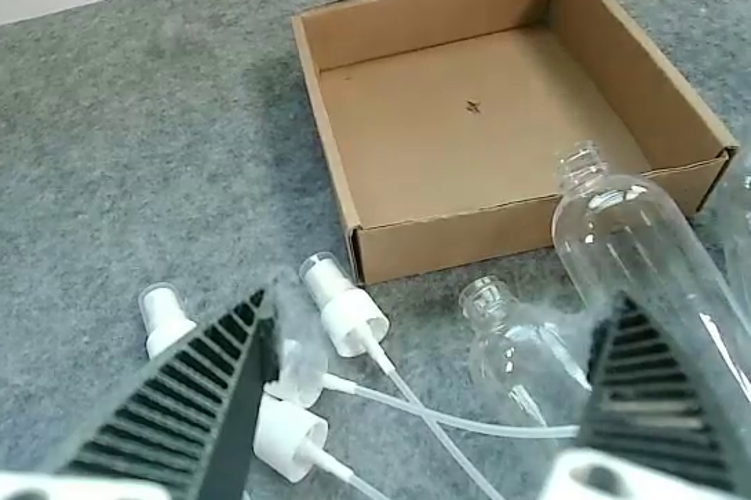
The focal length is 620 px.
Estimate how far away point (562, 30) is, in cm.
33.6
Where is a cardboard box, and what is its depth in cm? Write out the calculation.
Pixel: (331, 137)
Edge pixels: (323, 152), (676, 71)
Size in pixels = sqrt((676 - 323)^2 + (152 - 71)^2) = 362 px
Actual size ≈ 15.1 cm
Distance = focal length * actual size / size in pixels = 620 * 15.1 / 362 = 25.9 cm
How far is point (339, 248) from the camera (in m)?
0.279
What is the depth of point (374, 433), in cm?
22.6
